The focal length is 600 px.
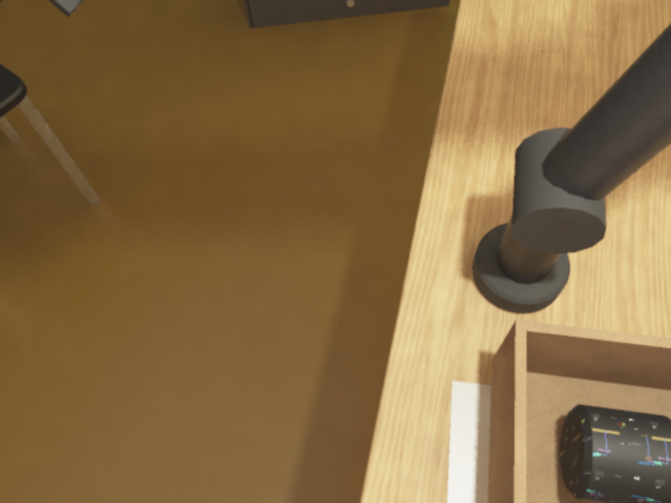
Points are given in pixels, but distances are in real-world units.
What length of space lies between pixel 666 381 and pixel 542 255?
18.5cm

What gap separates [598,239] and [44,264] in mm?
1504

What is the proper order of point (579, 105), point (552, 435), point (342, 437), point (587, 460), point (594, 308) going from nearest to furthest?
1. point (587, 460)
2. point (552, 435)
3. point (594, 308)
4. point (579, 105)
5. point (342, 437)

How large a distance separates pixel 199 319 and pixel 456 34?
0.967m

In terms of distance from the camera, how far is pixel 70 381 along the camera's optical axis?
1.471m

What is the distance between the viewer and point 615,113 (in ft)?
1.450

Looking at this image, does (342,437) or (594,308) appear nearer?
(594,308)

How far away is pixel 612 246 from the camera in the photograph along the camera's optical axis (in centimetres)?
72.4

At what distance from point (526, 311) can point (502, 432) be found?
168 mm

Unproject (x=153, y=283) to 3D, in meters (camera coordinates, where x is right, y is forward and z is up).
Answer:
(-0.484, 1.591, -0.085)

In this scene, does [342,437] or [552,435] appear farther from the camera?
[342,437]

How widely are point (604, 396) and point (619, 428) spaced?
3.99 inches

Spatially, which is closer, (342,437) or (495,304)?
(495,304)

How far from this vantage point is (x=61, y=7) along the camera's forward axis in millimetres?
379

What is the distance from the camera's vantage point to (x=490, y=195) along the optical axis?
2.515ft

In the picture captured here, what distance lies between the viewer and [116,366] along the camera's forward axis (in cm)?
148.5

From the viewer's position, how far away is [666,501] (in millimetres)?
526

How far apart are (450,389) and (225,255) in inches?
42.08

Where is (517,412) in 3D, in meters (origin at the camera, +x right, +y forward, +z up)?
(0.157, 0.517, -0.139)

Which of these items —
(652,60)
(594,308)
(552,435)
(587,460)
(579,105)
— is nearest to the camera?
(652,60)

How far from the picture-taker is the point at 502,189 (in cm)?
77.0

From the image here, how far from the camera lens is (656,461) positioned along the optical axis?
0.522 meters

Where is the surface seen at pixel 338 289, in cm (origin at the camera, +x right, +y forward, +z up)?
(0.7, 155.8, -10.0)
